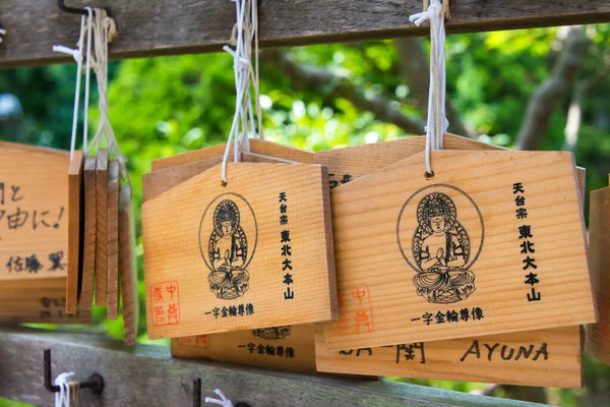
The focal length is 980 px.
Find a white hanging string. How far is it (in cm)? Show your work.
Position in the image: (101, 74)
Endpoints: (99, 9), (123, 174)
Span in pixels = sqrt((123 - 99)**2 + (174 - 9)**2) = 167 px
Physical span ~ 10.9 cm
Depth = focal length * physical span / span in pixels = 980 * 10.9 / 167 = 64.0 cm
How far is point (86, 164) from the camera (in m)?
0.612
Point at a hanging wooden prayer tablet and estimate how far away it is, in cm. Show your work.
Position in the image: (459, 248)
Endpoints: (339, 271), (583, 226)
Span in pixels = sqrt((583 - 339)**2 + (271 - 226)**2) = 248 px
Physical span ~ 12.6 cm
Depth = focal length * physical span / span in pixels = 980 * 12.6 / 248 = 49.8 cm
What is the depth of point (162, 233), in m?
0.594
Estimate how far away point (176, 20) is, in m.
0.624
